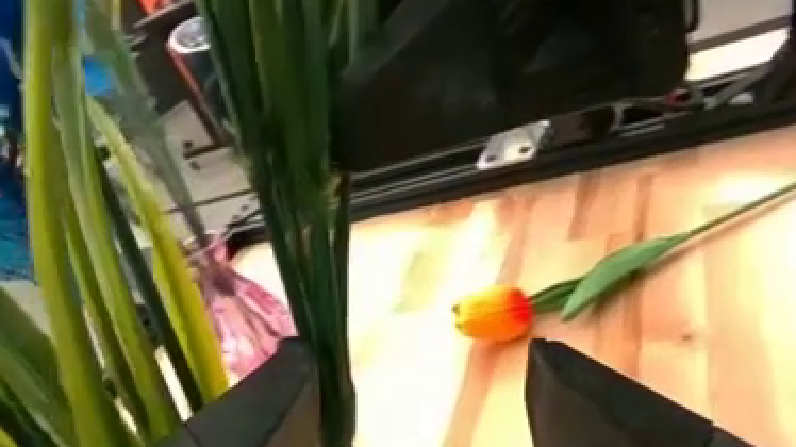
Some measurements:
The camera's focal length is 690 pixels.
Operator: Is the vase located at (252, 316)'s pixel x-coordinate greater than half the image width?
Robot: No
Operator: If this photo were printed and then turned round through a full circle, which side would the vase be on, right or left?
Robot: Left
